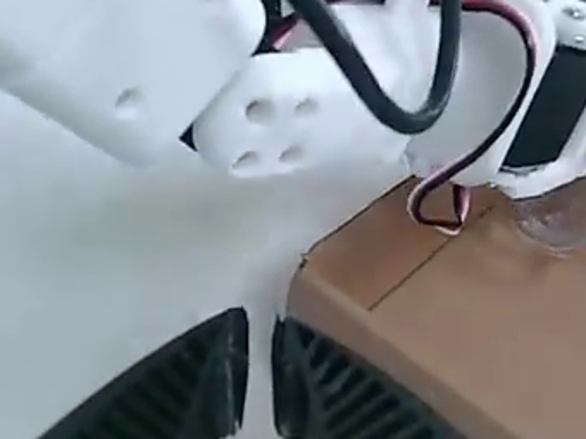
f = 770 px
Operator: Depth order question: does the point at (286,283) come after the point at (128,391) going away from the camera?
Robot: Yes.
Operator: Distance of the point at (119,54) from the lens (millimeters)? A rough figure will do. Use a full sentence.
Robot: The z-distance from the camera to the point at (119,54) is 122 millimetres.
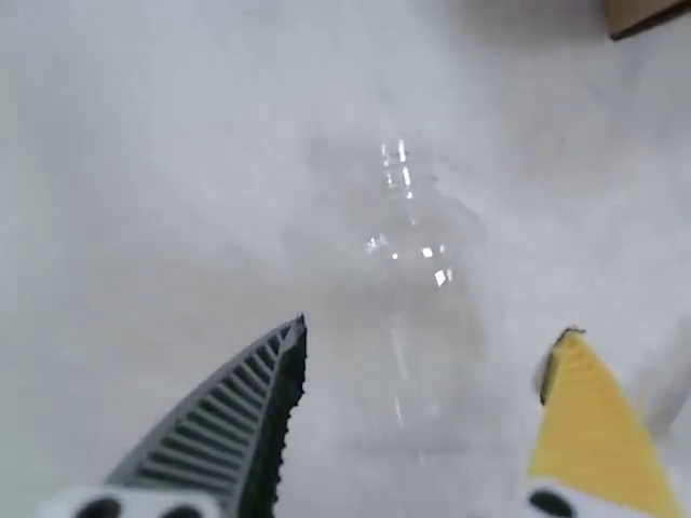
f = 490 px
Operator: Distance of the point at (533,99) from the lens (millimeters)? A rough figure will do. Use a full sentence.
Robot: The z-distance from the camera to the point at (533,99) is 138 millimetres.
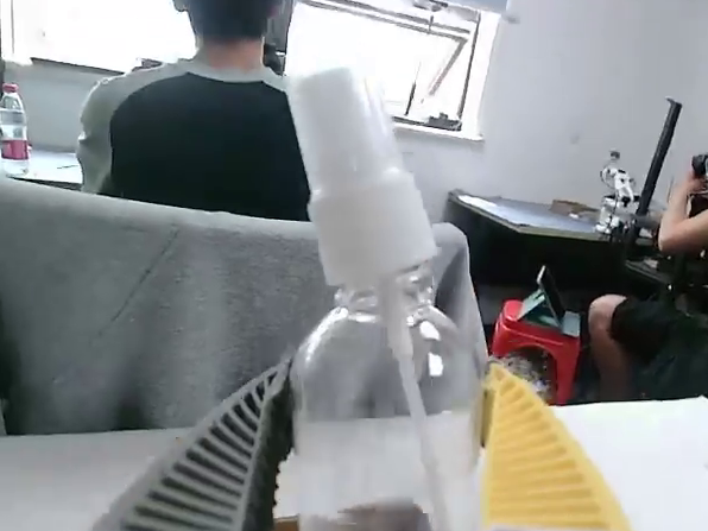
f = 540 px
Operator: Distance of the point at (231,296) from the lens (millimeters)? A rough figure will do. Use a full sentence.
Robot: The z-distance from the camera to the point at (231,296) is 481 millimetres.
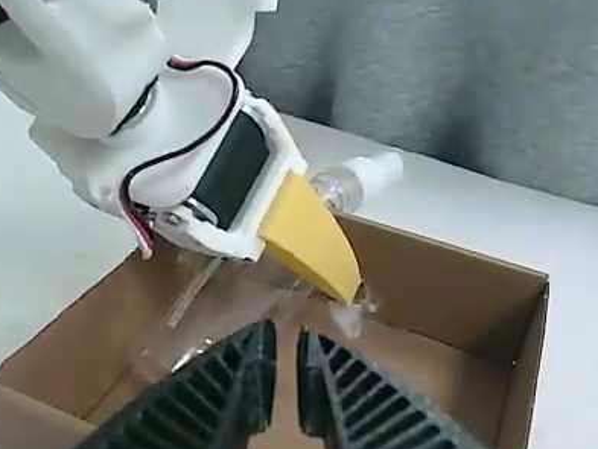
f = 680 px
Operator: Distance of the point at (499,338) from the lens (millimeters)? A rough figure will do. Use a full sentence.
Robot: The z-distance from the camera to the point at (499,338) is 308 millimetres.
